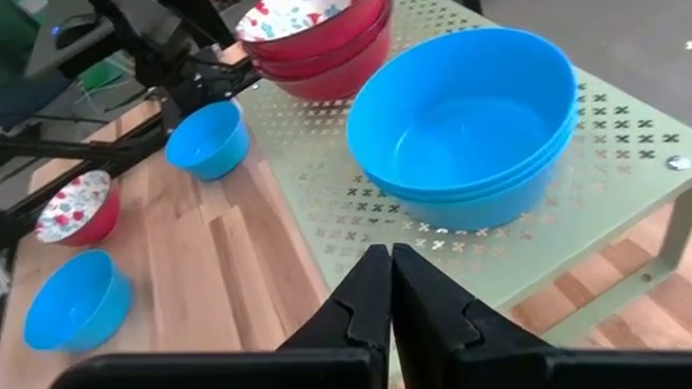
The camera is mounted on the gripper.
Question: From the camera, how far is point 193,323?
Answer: ~45.4 cm

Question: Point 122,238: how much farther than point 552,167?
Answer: ~39.1 cm

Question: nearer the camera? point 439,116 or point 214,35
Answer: point 439,116

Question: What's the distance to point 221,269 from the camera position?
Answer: ~48.5 cm

